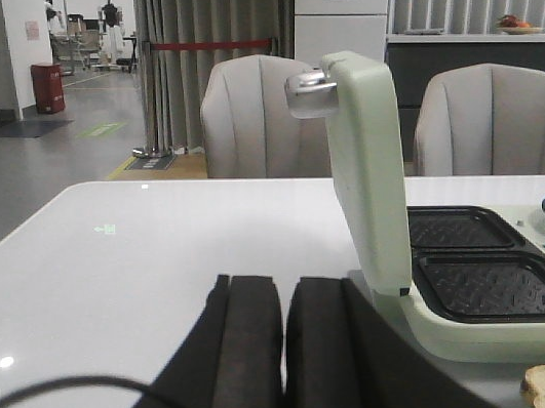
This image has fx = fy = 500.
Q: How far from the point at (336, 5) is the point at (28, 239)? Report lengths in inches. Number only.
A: 109.4
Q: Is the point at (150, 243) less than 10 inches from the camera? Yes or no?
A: No
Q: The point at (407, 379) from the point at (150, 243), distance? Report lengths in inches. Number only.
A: 24.1
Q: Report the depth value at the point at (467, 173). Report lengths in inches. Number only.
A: 53.8
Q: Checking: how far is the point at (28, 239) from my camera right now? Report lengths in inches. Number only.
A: 26.8
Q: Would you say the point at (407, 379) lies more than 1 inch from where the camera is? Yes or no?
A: Yes
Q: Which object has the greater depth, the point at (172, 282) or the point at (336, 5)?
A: point at (336, 5)
